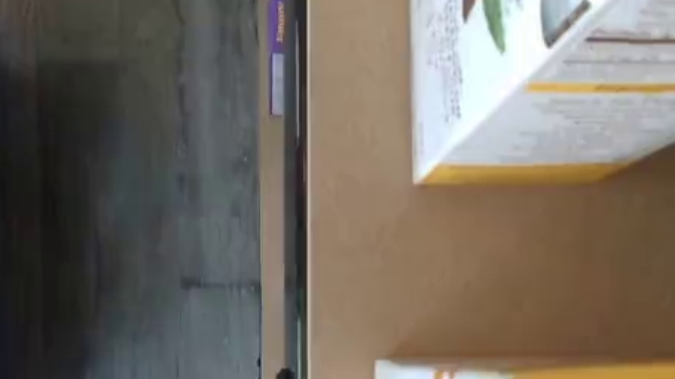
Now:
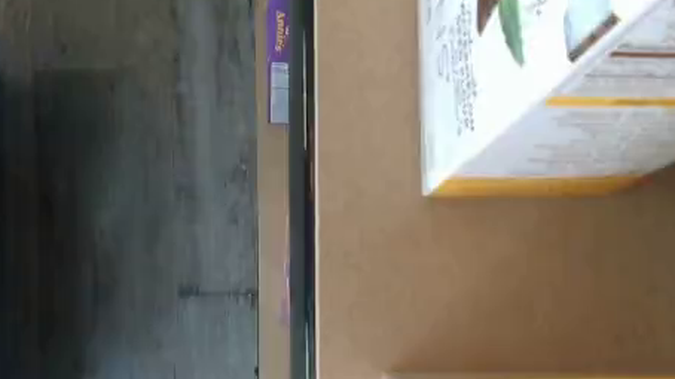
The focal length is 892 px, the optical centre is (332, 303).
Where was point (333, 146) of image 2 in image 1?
[325, 134]
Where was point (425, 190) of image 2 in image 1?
[416, 179]
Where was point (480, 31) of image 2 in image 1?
[466, 19]
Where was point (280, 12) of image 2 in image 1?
[281, 3]
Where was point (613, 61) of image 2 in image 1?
[589, 47]
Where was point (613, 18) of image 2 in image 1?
[585, 4]
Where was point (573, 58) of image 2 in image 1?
[549, 44]
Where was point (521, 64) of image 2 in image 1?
[502, 51]
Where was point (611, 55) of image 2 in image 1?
[587, 41]
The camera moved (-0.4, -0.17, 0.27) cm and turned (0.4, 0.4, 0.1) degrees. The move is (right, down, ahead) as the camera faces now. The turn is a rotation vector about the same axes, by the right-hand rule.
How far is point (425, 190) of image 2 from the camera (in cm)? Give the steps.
Same point in image 1: (416, 179)
Lens distortion: small
Without the rotation = (416, 179) rotated by (-0.4, -0.4, -0.1) degrees = (409, 185)
Disparity in x = 409 − 425 = -16 px
Pixels from centre = 409 − 332 = 77 px
Depth = (focal length × move right − pixels from centre × move ahead) ÷ disparity = (892 × (-0.4) − 77 × 0.27) ÷ (-16) = (-356.8 − 20.79) ÷ (-16) = -377.59 ÷ (-16) = 23.6 cm
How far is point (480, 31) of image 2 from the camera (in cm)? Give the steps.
Same point in image 1: (466, 19)
Lens distortion: small
Without the rotation = (466, 19) rotated by (-0.4, -0.4, -0.1) degrees = (459, 26)
Disparity in x = 459 − 480 = -21 px
Pixels from centre = 459 − 332 = 127 px
Depth = (focal length × move right − pixels from centre × move ahead) ÷ disparity = (892 × (-0.4) − 127 × 0.27) ÷ (-21) = (-356.8 − 34.29) ÷ (-21) = -391.09 ÷ (-21) = 18.6 cm
